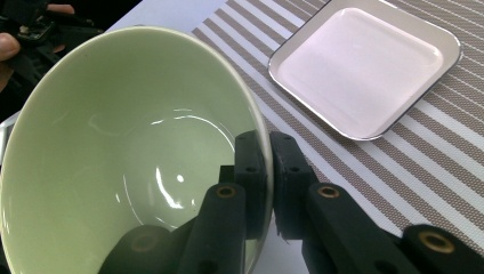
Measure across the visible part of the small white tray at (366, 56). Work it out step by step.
True size: about 14.8 cm
Edges: (311, 110), (409, 15)
Apparent size = sqrt((409 - 311)^2 + (110 - 15)^2) = 136 px
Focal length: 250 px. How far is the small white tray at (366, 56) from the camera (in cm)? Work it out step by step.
Distance = focal length * true size / apparent size = 250 * 14.8 / 136 = 27.2 cm
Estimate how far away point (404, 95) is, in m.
0.253
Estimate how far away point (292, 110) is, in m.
0.283
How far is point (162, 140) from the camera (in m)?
0.150
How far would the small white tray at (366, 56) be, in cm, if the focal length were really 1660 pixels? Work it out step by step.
Distance = focal length * true size / apparent size = 1660 * 14.8 / 136 = 180.6 cm
